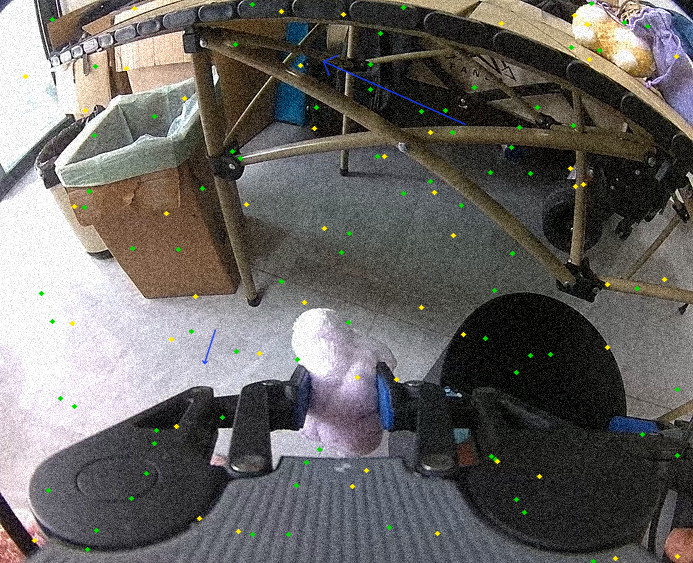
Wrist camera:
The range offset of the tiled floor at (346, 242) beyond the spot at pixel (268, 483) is 0.63 meters.
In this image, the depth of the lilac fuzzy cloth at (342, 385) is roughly 0.13 meters.
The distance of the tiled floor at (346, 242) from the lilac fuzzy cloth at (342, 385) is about 0.57 meters.
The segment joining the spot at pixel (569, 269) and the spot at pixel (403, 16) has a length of 0.27 meters.
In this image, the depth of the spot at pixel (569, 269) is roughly 0.26 meters.
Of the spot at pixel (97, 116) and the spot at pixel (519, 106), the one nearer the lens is the spot at pixel (97, 116).
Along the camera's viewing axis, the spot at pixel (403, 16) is 0.10 meters out.
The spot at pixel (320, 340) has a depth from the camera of 0.13 meters.
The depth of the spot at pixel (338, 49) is 0.64 meters.
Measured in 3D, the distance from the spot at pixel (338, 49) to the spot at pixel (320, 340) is 0.80 meters.
